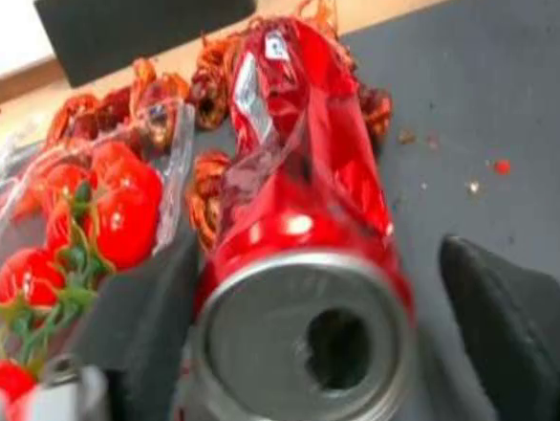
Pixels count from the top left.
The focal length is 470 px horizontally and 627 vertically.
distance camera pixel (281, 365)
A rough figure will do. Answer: 0.11 metres
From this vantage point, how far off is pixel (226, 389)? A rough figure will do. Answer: 0.12 metres
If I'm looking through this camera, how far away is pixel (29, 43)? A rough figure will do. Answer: 0.60 metres
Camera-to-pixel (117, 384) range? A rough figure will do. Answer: 0.08 metres
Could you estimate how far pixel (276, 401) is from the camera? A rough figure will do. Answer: 0.12 metres
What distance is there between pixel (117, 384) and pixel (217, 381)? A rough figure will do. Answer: 0.04 metres
